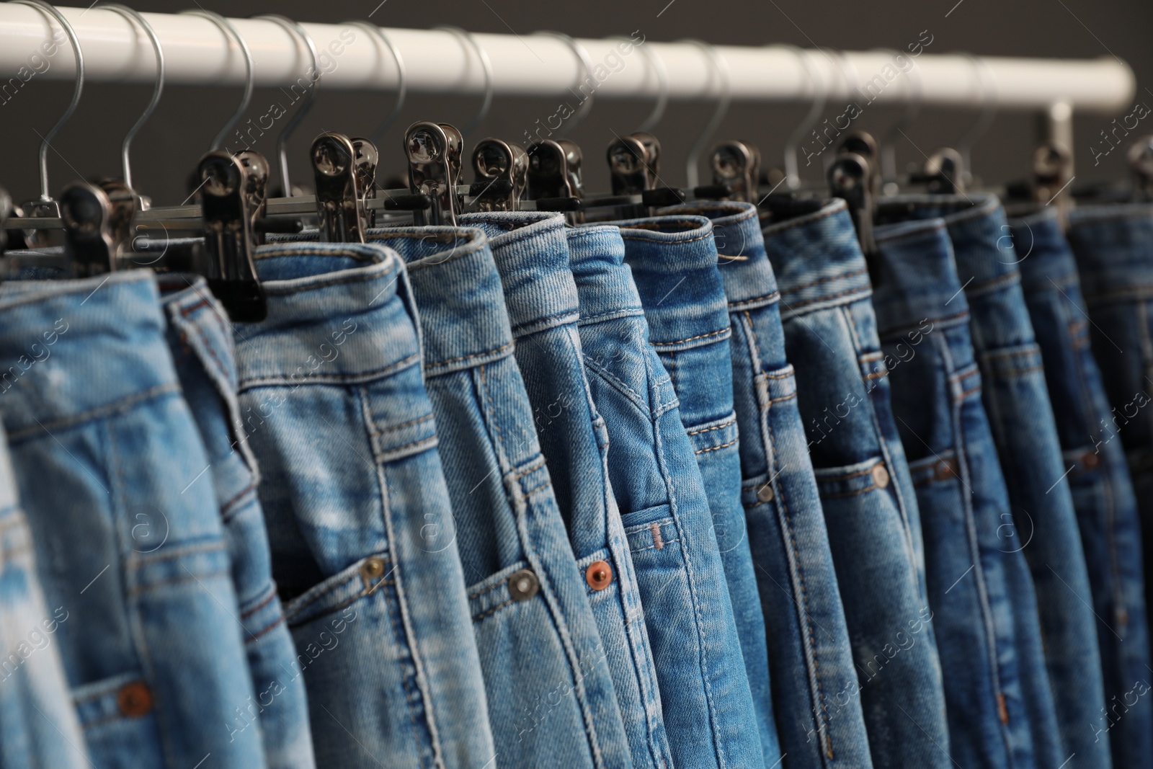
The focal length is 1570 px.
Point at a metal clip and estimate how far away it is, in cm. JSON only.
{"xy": [232, 234], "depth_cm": 59.5}
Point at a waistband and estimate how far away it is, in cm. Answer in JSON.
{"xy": [328, 316], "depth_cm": 57.8}
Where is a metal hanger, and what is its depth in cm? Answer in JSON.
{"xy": [308, 97], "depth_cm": 78.8}
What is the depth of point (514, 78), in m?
0.839
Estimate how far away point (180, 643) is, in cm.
50.4
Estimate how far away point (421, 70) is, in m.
0.806
